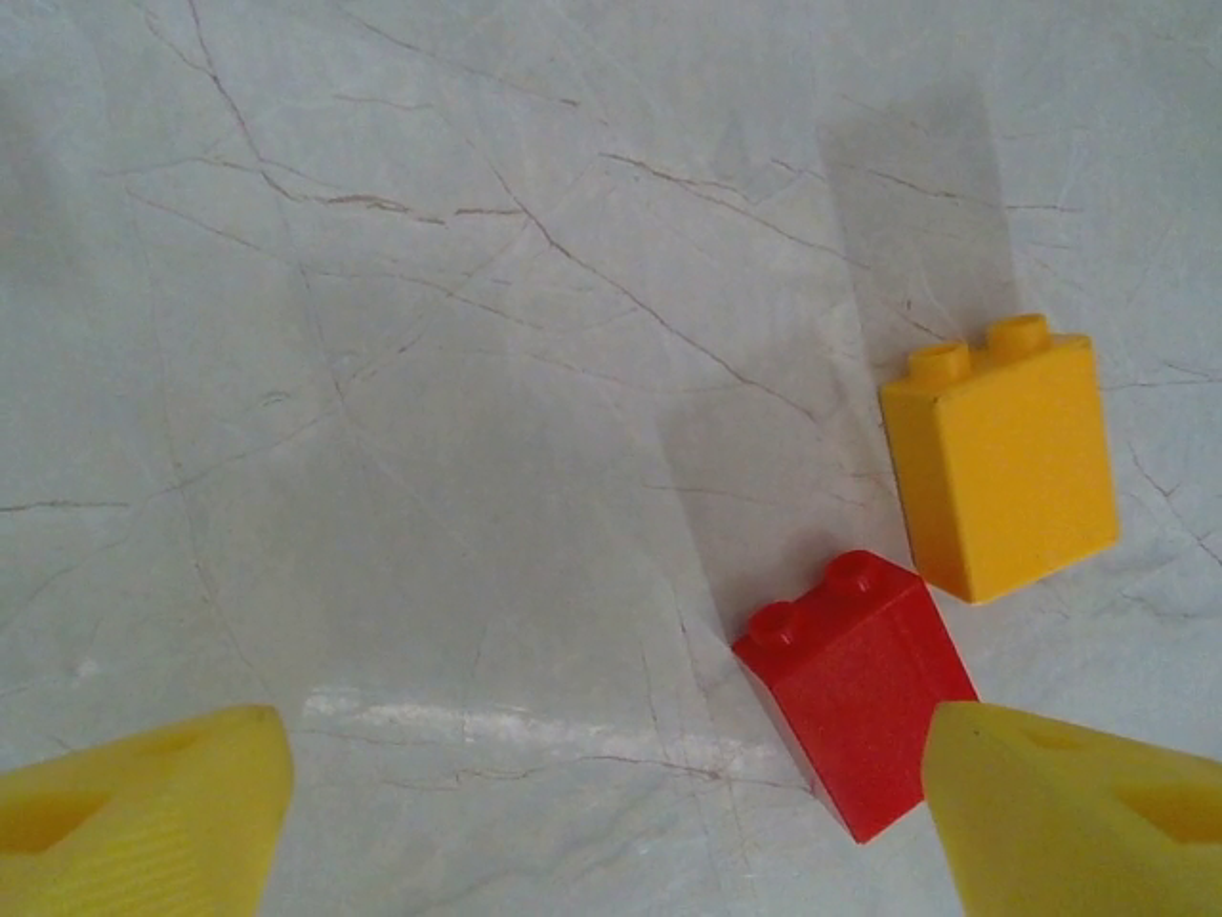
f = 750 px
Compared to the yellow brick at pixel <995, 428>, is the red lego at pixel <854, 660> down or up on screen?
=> Down.
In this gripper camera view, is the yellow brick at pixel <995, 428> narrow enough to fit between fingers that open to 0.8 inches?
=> No.
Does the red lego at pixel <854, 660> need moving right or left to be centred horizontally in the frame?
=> Left.
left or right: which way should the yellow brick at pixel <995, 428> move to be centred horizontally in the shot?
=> Left.
